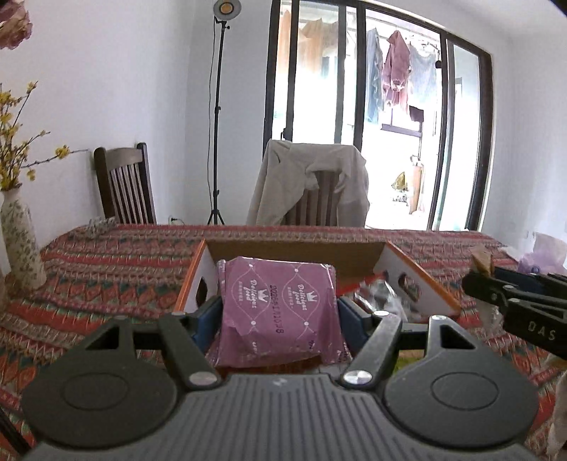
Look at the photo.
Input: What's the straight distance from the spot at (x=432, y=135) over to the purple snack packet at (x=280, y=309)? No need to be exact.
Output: It's about 410 centimetres.
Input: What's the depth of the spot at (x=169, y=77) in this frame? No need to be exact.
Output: The spot at (x=169, y=77) sits about 125 centimetres away.
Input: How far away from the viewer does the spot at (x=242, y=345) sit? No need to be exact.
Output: Close to 12 centimetres.
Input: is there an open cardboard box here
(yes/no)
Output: Yes
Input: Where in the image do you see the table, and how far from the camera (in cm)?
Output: (x=106, y=255), 48 centimetres
